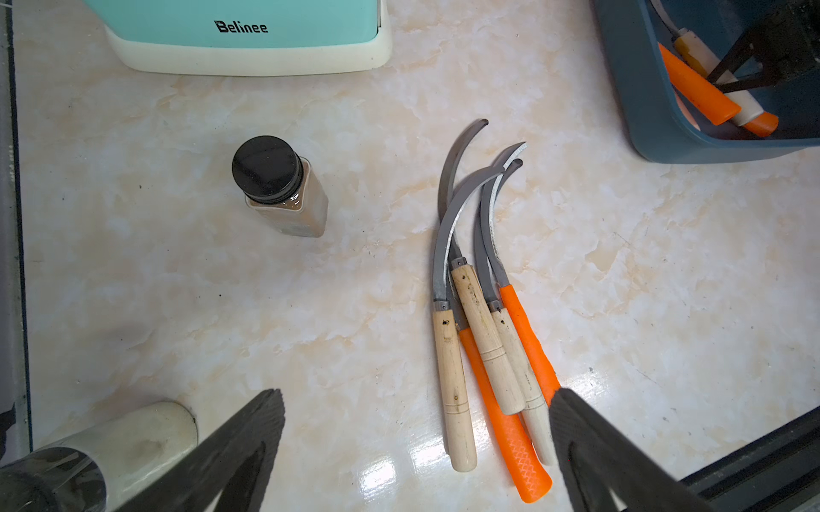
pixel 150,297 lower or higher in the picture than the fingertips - Higher
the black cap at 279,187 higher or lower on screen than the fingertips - Higher
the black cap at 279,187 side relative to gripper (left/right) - Left
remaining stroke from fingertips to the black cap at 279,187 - 123 mm
